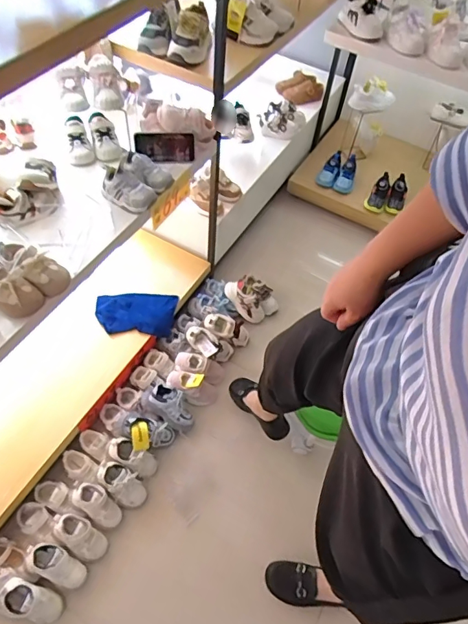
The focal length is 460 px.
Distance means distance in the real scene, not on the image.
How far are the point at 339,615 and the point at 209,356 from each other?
751mm

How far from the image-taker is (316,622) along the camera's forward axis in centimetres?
110.3

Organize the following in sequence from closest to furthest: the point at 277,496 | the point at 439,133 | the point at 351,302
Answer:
1. the point at 351,302
2. the point at 277,496
3. the point at 439,133

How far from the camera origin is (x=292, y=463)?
4.258 feet

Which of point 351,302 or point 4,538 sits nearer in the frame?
point 351,302

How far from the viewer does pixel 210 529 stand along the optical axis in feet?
4.010

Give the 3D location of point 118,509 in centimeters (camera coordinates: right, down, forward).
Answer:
(-30.1, 51.6, 119.0)

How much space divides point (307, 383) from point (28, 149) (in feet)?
2.938

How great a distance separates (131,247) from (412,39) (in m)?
1.123

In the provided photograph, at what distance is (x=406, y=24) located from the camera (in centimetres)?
141.2

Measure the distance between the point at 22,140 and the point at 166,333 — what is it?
0.658m

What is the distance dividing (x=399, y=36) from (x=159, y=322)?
1161 millimetres

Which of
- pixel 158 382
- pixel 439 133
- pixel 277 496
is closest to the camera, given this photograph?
pixel 277 496

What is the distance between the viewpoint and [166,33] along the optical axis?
45.02 inches

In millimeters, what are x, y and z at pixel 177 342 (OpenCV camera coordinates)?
(-181, 98, 1451)

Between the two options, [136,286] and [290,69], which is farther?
[290,69]

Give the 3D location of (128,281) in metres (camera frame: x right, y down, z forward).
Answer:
(-0.388, -0.110, 1.679)

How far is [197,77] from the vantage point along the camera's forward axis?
3.681 ft

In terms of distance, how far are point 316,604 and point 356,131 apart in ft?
5.720

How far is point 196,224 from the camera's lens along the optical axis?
5.066 feet

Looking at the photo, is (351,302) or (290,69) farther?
(290,69)

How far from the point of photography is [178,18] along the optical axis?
1.122 meters

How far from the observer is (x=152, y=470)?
1.260 m
